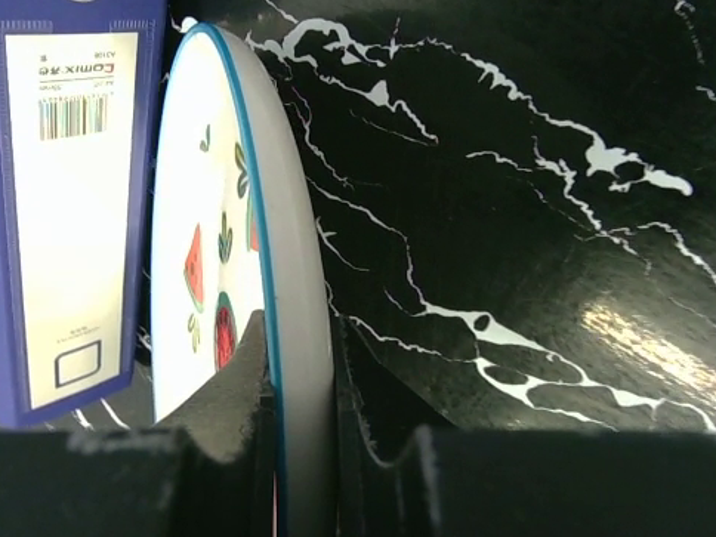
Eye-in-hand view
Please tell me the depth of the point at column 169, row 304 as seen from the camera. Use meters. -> Roughly 0.267 m.
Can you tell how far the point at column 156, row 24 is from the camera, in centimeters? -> 21.0 cm or so.
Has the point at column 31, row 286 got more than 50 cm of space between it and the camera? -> No.
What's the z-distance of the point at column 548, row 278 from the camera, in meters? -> The camera is 0.179 m from the point at column 548, row 278.
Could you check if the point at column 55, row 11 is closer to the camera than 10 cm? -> No.
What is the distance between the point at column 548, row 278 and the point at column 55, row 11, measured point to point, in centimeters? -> Around 17.9 cm, point to point.
